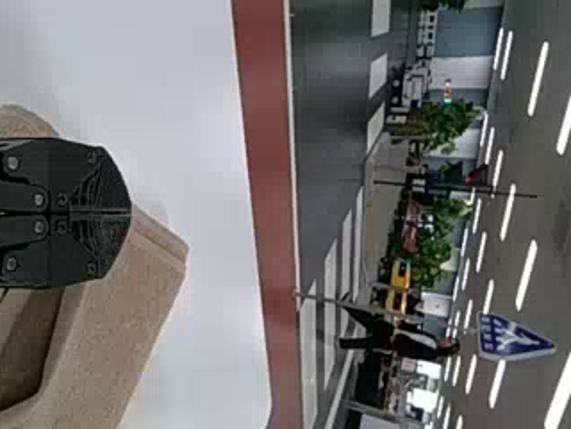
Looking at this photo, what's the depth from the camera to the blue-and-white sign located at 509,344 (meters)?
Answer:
That's 2.800 meters.
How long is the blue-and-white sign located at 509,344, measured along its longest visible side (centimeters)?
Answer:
44.8 centimeters, roughly.
